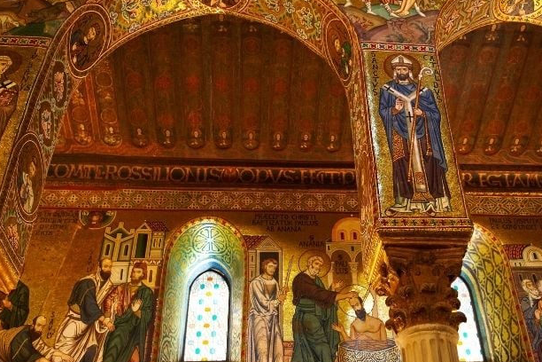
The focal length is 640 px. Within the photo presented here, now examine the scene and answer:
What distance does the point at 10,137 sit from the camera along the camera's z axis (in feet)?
19.1

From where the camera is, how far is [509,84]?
948 cm

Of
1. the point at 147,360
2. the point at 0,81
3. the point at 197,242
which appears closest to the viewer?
the point at 0,81

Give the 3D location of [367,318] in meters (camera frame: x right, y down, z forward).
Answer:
(1.26, 1.79, 8.29)

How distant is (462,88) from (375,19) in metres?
3.15

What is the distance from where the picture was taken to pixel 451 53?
9092 millimetres

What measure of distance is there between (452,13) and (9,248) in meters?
5.19

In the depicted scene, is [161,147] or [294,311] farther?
[161,147]

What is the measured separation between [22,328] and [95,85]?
3.46m

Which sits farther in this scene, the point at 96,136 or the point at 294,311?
the point at 96,136

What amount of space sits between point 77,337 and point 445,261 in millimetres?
4882

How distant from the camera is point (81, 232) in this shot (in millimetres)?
9027

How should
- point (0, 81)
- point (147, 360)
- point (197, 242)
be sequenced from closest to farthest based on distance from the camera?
point (0, 81)
point (147, 360)
point (197, 242)

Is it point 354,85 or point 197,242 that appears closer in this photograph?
point 354,85

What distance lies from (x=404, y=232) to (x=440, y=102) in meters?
1.62

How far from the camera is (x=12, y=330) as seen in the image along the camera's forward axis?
802 centimetres

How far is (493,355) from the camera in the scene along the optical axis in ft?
28.3

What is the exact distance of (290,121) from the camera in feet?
32.3

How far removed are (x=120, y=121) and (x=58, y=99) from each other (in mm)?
3000

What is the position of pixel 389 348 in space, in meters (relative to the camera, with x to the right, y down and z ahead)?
(1.51, 2.13, 8.10)

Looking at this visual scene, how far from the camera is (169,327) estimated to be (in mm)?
8392

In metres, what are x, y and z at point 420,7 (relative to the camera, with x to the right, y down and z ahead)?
(1.64, -1.90, 6.98)

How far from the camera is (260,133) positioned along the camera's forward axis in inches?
392
